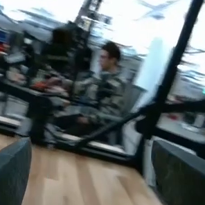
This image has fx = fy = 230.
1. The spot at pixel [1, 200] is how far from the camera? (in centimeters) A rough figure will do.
7 cm
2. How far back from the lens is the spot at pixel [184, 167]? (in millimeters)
84 mm
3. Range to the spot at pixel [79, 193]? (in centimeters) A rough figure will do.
51 cm
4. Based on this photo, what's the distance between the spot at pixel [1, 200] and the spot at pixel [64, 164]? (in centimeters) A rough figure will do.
58 cm
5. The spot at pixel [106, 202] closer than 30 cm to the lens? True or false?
false
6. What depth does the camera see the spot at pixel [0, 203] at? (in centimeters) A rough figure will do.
7 cm
